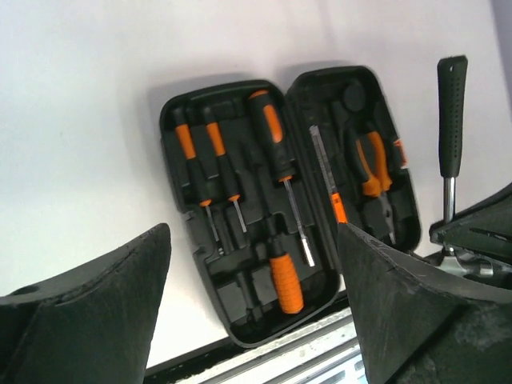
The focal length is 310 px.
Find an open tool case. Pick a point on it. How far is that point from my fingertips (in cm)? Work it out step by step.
Where the fingertips would meet: pixel (253, 231), depth ≈ 14.9 cm
Open tool case: pixel (241, 308), depth ≈ 30.3 cm
Ahead = object depth - fingertip depth = 30.3 - 14.9 = 15.4 cm
Right of the fingertips ≈ -1.5 cm
Down from the fingertips ≈ 9.4 cm
Total distance = √(ahead² + right² + down²) = √(15.4² + (-1.5)² + 9.4²) = 18.1 cm
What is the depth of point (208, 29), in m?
0.339
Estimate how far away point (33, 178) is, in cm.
26.0
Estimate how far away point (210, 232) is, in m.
0.291
